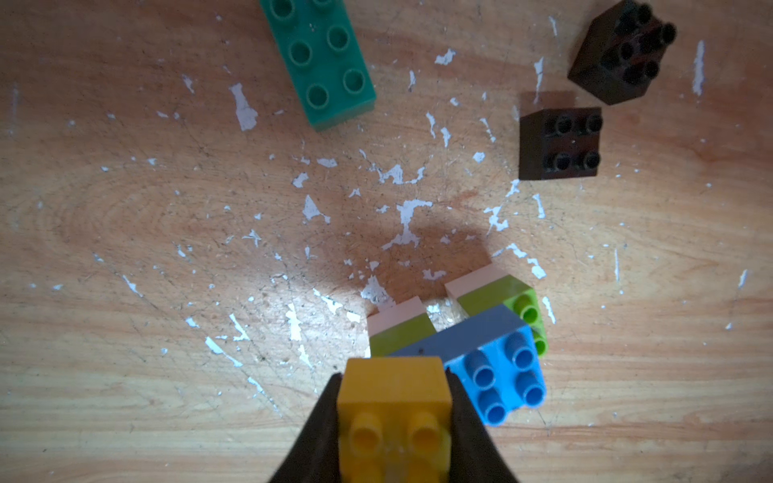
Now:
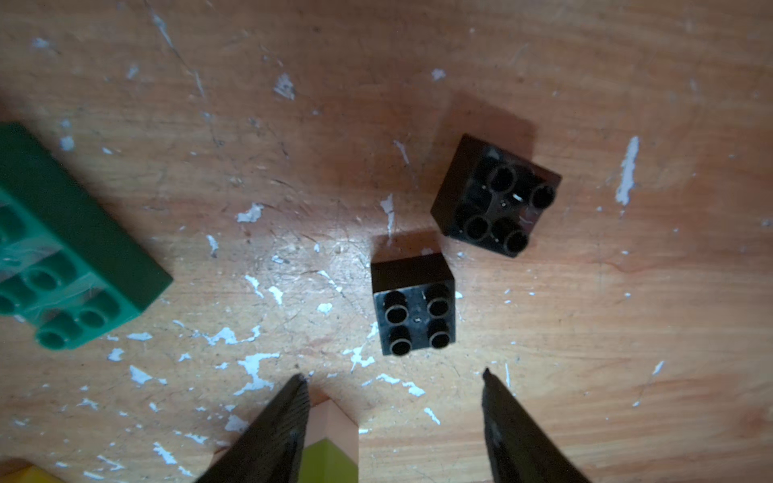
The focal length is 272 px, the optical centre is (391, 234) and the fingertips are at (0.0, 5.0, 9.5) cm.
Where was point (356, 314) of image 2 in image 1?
[502, 168]
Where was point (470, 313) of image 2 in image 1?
[589, 183]
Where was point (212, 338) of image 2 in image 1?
[383, 175]
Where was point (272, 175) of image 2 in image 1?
[467, 28]
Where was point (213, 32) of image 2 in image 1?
out of view
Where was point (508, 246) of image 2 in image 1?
[647, 73]
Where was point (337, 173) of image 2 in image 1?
[509, 35]
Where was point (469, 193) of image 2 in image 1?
[619, 29]
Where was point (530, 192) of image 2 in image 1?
[659, 32]
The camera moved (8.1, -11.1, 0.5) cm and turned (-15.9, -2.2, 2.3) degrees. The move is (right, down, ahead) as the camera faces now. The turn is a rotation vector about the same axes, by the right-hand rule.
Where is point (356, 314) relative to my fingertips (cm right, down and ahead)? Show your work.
Same point in image 1: (502, 168)
Lens distortion: small
With the camera's turn undone = (502, 168) rotated by (15.9, 2.2, -2.3) degrees = (524, 72)
Shift in y = 72 − 314 = -242 px
Pixels from centre = 72 − 234 = -162 px
Depth = (focal length × move down − pixels from centre × move ahead) ÷ shift = (272 × (-11.1) − (-162) × 0.5) ÷ (-242) = (-3019.2 − (-81)) ÷ (-242) = -2938.2 ÷ (-242) = 12.1 cm
Right of the camera ≈ -1.5 cm
Down from the camera ≈ 3.3 cm
Offset = (right, down, depth) − fingertips = (-1.5, 3.3, 12.1) − (0.0, 5.0, 9.5) = (-1.5, -1.7, 2.6) cm
Between the fingers? no
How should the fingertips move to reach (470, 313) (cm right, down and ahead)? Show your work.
Same point in image 1: (589, 183)
Lens distortion: small
With the camera's turn undone = (589, 183) rotated by (15.9, 2.2, -2.3) degrees = (624, 85)
Shift in y = 85 − 313 = -228 px
Pixels from centre = 85 − 234 = -149 px
Depth = (focal length × move down − pixels from centre × move ahead) ÷ shift = (272 × (-11.1) − (-149) × 0.5) ÷ (-228) = (-3019.2 − (-74.5)) ÷ (-228) = -2944.7 ÷ (-228) = 12.9 cm
Right of the camera ≈ 3.8 cm
Down from the camera ≈ 3.5 cm
Offset = (right, down, depth) − fingertips = (3.8, 3.5, 12.9) − (0.0, 5.0, 9.5) = (3.8, -1.5, 3.4) cm
Between the fingers? no
